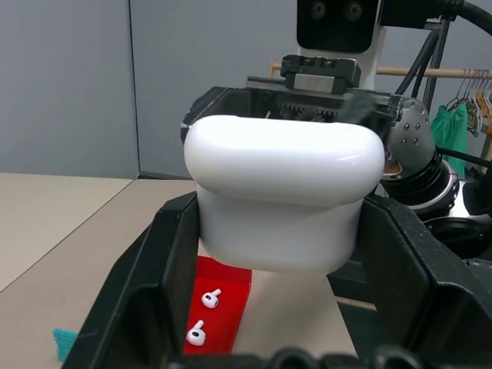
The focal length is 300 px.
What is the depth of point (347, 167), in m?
0.073
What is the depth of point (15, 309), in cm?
32.6
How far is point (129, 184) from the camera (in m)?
0.682
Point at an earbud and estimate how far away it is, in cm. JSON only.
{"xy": [195, 336], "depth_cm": 28.9}
